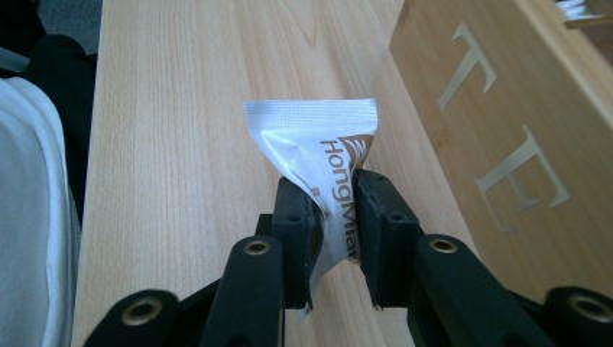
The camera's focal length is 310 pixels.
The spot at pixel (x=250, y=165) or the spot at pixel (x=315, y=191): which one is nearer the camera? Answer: the spot at pixel (x=315, y=191)
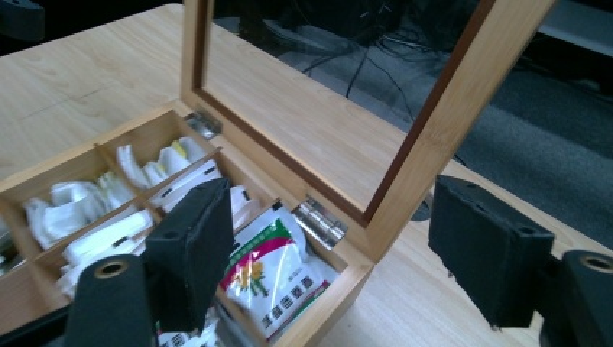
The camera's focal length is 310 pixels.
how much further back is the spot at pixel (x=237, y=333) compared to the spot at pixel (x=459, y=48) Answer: around 0.057 metres
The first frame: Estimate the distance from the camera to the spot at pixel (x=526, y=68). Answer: around 0.101 metres
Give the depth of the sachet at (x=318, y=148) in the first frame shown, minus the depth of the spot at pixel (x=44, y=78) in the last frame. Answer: -0.320 metres
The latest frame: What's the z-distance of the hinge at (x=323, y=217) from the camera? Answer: around 0.218 metres
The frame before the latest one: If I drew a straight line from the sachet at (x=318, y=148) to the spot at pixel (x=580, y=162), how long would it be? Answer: around 0.075 metres
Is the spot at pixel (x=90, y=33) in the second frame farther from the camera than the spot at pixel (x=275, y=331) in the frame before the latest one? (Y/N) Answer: Y
